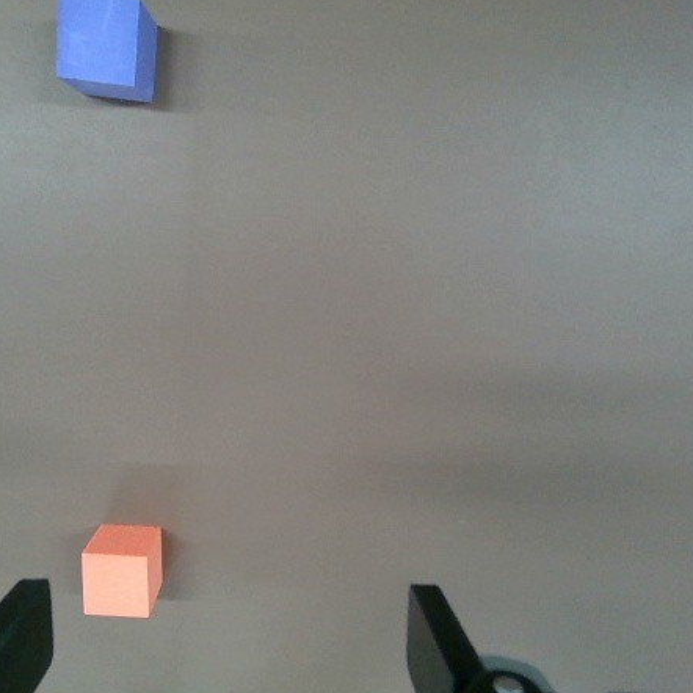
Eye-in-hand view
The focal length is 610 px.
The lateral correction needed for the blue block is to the left.
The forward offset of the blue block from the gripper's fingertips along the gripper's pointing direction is 31.4 centimeters.
